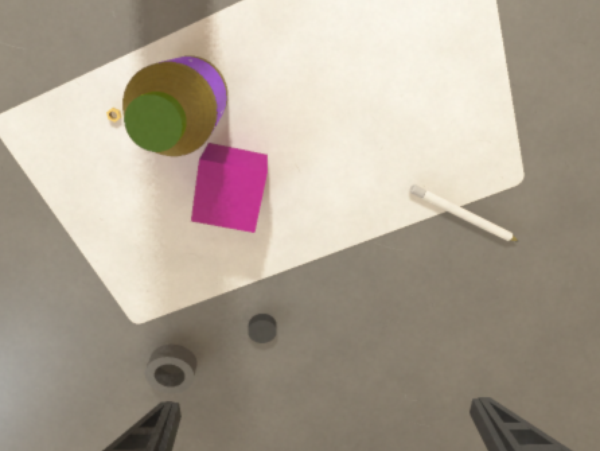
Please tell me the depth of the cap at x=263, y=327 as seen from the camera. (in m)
Around 0.414 metres
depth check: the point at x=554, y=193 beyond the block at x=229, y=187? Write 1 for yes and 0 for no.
1
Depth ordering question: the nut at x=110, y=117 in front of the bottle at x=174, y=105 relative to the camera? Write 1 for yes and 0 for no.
0
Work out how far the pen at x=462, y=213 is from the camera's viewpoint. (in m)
Around 0.376 metres
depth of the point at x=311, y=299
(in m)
Around 0.417 metres
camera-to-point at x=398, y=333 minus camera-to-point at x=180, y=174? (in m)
Around 0.092 metres
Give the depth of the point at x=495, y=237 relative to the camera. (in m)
Around 0.400 metres
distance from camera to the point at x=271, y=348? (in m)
Around 0.440 metres
